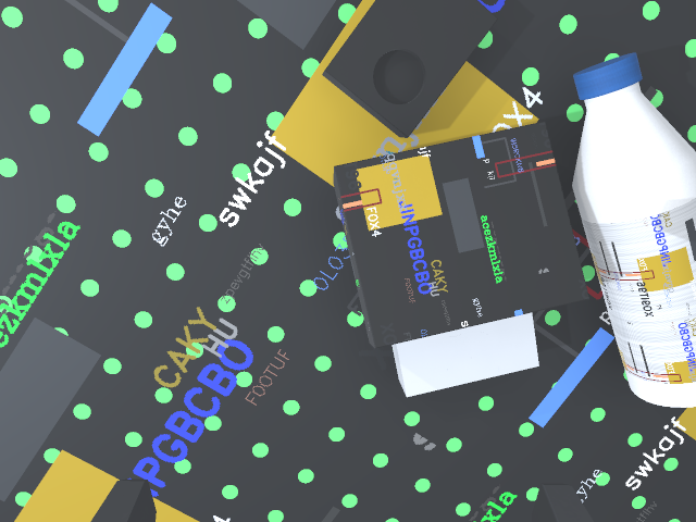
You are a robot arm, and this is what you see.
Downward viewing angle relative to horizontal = 76°
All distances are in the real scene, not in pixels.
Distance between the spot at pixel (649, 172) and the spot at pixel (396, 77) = 132 mm
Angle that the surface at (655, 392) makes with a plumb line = 28°
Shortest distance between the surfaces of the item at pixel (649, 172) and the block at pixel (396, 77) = 48 mm
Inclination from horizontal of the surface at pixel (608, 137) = 52°
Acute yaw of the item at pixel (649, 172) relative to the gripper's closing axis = 68°
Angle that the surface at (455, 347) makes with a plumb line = 90°
